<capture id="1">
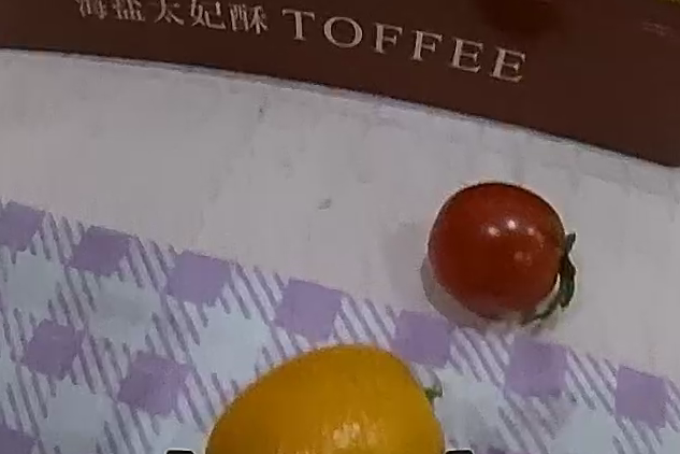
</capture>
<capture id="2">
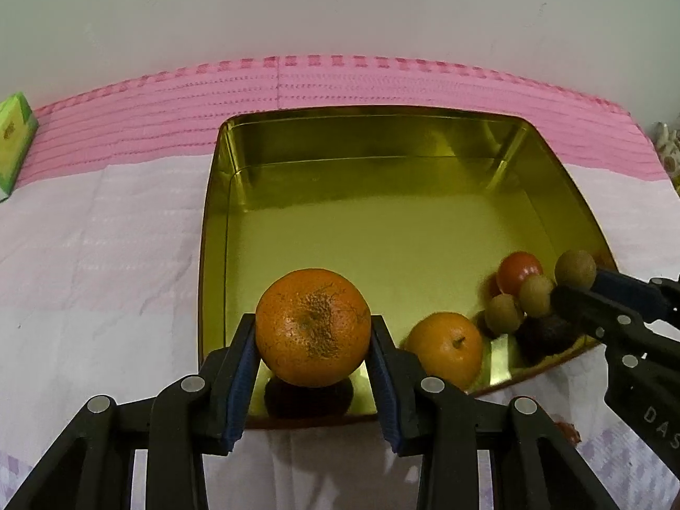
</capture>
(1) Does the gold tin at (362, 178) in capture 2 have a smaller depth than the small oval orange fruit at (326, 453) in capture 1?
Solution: nope
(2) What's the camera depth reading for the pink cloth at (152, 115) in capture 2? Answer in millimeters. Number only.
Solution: 274
